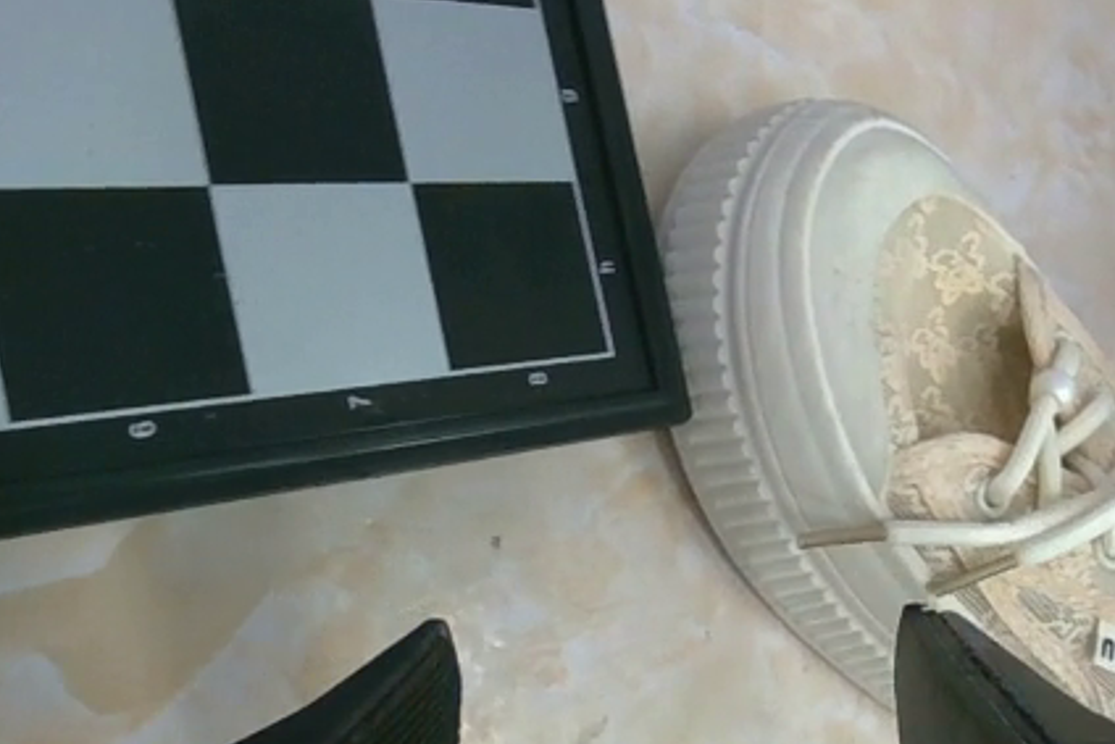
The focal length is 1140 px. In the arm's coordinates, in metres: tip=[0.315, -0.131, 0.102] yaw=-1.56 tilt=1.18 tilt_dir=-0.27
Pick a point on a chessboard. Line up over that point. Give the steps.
Chessboard: pixel (103, 190)
Where the gripper would land: (442, 678)
Error right in the picture ≈ -0.070 m
Error up in the picture ≈ 0.071 m
Picture right, in the arm's axes = (cos(yaw), sin(yaw)) = (cos(-1.56), sin(-1.56)) = (0.011, -1.000)
Picture up, in the arm's axes = (-sin(yaw), cos(yaw)) = (1.000, 0.011)
Move = error right × picture right + error up × picture up = -0.070 × (0.011, -1.000) + 0.071 × (1.000, 0.011) = (0.070, 0.071) m
Target = tip + move = (0.315, -0.131) + (0.070, 0.071) = (0.385, -0.060) m
Distance to move = √(0.070² + 0.071²) = 0.100 m
Lined up before moving (within 0.02 m)? 0.100 ≥ 0.02, so no
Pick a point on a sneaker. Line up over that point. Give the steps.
Sneaker: pixel (932, 461)
Where the gripper would land: (442, 678)
Error right in the picture ≈ 0.084 m
Error up in the picture ≈ 0.045 m
Picture right, in the arm's axes = (cos(yaw), sin(yaw)) = (cos(-1.56), sin(-1.56)) = (0.011, -1.000)
Picture up, in the arm's axes = (-sin(yaw), cos(yaw)) = (1.000, 0.011)
Move = error right × picture right + error up × picture up = 0.084 × (0.011, -1.000) + 0.045 × (1.000, 0.011) = (0.046, -0.084) m
Target = tip + move = (0.315, -0.131) + (0.046, -0.084) = (0.361, -0.215) m
Distance to move = √(0.046² + (-0.084)²) = 0.096 m
Lined up before moving (within 0.02 m)? 0.096 ≥ 0.02, so no
